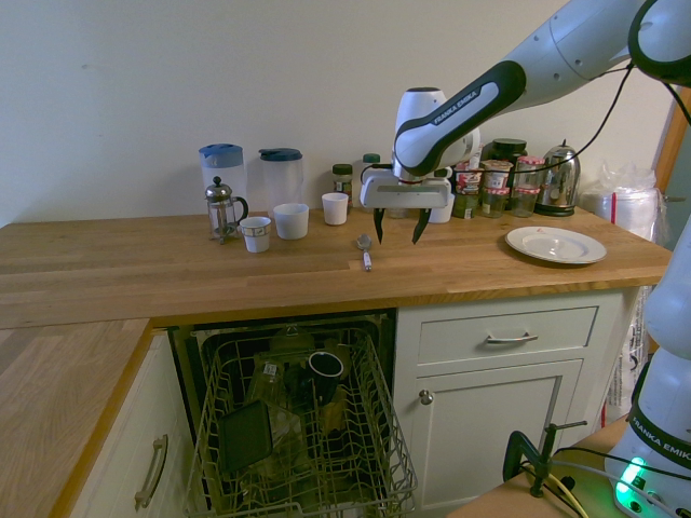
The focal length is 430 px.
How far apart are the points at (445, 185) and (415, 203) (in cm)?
7.6
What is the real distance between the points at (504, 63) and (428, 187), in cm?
34.6
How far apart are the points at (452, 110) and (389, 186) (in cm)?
27.3
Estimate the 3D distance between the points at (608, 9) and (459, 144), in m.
0.29
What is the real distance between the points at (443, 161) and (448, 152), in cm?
1.7
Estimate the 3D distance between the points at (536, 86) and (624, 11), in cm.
12.9
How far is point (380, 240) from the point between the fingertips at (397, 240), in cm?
4.7
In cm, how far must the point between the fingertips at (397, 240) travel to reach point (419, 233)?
5.4
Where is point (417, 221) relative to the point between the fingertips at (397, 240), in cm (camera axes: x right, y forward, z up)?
4.3, -2.3, 4.2
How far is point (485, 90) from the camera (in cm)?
65.0
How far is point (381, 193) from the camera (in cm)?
94.4
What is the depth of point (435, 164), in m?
0.76
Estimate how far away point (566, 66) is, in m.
0.59
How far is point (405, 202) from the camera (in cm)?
96.2
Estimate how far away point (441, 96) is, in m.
0.83
